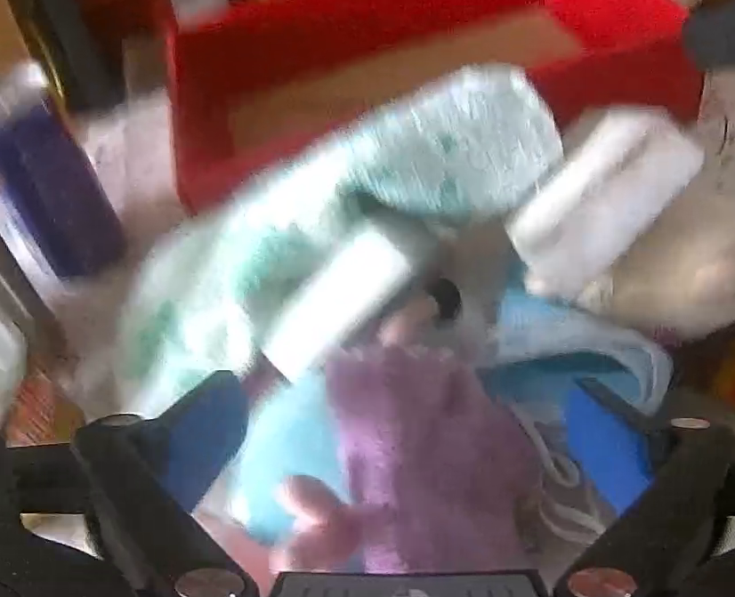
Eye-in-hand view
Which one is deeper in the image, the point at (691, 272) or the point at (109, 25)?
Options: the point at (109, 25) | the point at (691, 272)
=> the point at (109, 25)
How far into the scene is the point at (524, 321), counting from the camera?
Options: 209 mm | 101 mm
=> 209 mm
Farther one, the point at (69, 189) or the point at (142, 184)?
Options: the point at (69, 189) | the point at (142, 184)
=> the point at (142, 184)
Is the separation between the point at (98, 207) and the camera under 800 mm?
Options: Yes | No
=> Yes
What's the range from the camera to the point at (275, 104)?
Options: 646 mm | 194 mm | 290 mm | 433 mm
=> 433 mm
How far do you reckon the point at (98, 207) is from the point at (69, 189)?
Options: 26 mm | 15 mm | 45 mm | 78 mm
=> 26 mm
